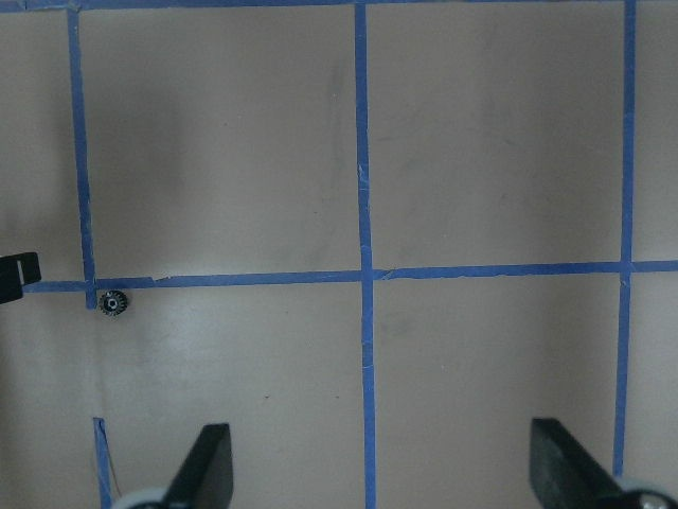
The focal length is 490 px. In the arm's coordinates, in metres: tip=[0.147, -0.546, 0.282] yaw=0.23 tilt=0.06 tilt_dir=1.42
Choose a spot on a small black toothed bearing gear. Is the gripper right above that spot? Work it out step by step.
Small black toothed bearing gear: at (113, 301)
Where the gripper would land: (348, 308)
Gap right in the picture: about -0.205 m
Gap up in the picture: about 0.011 m
Picture right, in the arm's axes = (cos(yaw), sin(yaw)) = (cos(0.23), sin(0.23)) = (0.974, 0.228)
Picture up, in the arm's axes = (-sin(yaw), cos(yaw)) = (-0.228, 0.974)
Move = gap right * picture right + gap up * picture up = -0.205 * (0.974, 0.228) + 0.011 * (-0.228, 0.974) = (-0.202, -0.036) m
Goal = tip + move = (0.147, -0.546) + (-0.202, -0.036) = (-0.055, -0.582) m
Length of the move = sqrt((-0.202)^2 + (-0.036)^2) = 0.205 m
Lined up (within 0.02 m)? 0.205 >= 0.02, so no
